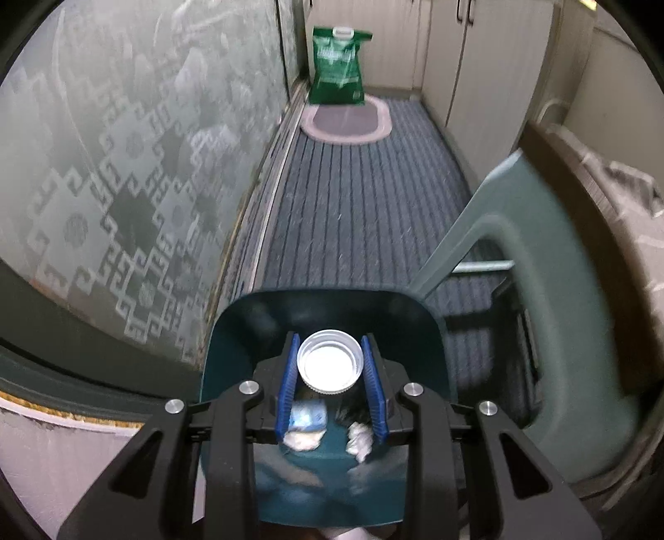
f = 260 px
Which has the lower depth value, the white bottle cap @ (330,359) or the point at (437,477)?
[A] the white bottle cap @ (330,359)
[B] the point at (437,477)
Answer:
B
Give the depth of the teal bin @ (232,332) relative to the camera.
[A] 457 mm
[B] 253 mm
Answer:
B
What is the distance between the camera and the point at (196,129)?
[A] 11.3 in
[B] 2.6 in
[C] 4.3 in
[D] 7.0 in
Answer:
A
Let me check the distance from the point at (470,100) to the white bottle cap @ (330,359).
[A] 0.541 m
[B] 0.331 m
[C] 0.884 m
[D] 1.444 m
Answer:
C
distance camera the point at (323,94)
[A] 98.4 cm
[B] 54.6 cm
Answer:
A
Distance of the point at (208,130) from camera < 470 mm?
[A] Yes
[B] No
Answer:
A
